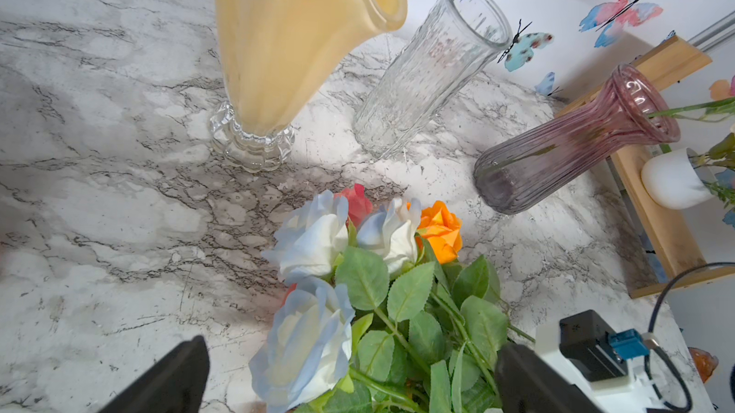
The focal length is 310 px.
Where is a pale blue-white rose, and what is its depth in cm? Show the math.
Position in the image: (388, 228)
Endpoints: (375, 212), (417, 249)
Span in the image = sqrt((417 - 375)^2 + (249 - 212)^2) = 56 px
Real span ≈ 4.4 cm
Depth = focal length * real span / span in the image = 310 * 4.4 / 56 = 24.4 cm
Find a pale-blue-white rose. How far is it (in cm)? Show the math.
Position in the image: (298, 365)
Endpoints: (270, 331), (347, 372)
Span in the image = sqrt((347 - 270)^2 + (372 - 331)^2) = 87 px
Real span ≈ 5.0 cm
Depth = focal length * real span / span in the image = 310 * 5.0 / 87 = 17.8 cm
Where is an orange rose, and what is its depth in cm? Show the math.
Position in the image: (440, 225)
Endpoints: (426, 209), (458, 252)
Span in the image = sqrt((458 - 426)^2 + (252 - 209)^2) = 54 px
Real span ≈ 5.0 cm
Depth = focal length * real span / span in the image = 310 * 5.0 / 54 = 28.7 cm
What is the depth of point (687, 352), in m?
0.548
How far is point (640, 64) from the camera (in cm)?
57.0
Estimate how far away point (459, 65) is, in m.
0.289
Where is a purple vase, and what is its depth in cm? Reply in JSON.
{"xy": [526, 167], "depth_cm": 40.9}
